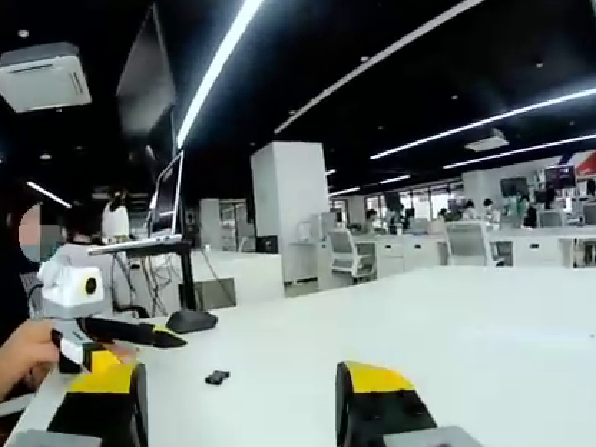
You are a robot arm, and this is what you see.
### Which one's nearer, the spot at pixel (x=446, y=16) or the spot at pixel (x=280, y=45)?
The spot at pixel (x=446, y=16)

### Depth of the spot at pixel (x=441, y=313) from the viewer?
1.7 ft

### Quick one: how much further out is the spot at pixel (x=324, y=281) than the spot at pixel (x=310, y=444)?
13.0 ft

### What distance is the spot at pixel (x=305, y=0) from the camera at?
7.1 ft

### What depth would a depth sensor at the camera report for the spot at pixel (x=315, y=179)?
18.1 ft

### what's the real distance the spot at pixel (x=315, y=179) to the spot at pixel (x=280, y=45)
9.7 ft

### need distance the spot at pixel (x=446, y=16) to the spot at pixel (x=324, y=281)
11.7 ft

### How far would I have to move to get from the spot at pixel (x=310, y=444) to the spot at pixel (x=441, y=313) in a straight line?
1.4 ft

